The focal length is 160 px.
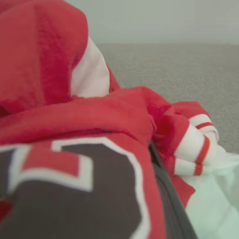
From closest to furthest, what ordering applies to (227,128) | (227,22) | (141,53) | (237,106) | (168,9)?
(227,128) < (237,106) < (141,53) < (168,9) < (227,22)

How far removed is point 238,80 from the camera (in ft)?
0.710

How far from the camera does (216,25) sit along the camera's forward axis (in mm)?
463

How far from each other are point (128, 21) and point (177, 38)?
160 millimetres

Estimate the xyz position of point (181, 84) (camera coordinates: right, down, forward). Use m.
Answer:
(0.074, -0.042, 0.192)

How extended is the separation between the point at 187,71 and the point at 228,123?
91mm

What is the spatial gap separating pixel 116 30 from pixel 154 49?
0.195 meters

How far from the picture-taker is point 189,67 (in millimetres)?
220

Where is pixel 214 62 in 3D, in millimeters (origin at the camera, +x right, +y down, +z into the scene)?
(145, -88, 242)

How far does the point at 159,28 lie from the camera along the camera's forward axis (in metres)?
0.426

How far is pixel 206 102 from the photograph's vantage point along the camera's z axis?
6.91 inches

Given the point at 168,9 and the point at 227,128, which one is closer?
the point at 227,128

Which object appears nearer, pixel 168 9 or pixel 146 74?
pixel 146 74

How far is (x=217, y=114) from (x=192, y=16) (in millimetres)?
382

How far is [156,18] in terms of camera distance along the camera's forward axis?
40.5 centimetres

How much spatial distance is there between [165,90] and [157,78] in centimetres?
2.1

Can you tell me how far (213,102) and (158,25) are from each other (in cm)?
32.6

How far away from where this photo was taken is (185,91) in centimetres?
18.4

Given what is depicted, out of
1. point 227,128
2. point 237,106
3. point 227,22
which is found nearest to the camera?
point 227,128

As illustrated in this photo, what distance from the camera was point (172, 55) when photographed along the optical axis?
0.239 m

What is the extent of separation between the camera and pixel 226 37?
0.506 m

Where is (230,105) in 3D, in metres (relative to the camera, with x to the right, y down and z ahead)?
(0.128, -0.016, 0.176)

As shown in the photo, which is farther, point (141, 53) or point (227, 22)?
point (227, 22)
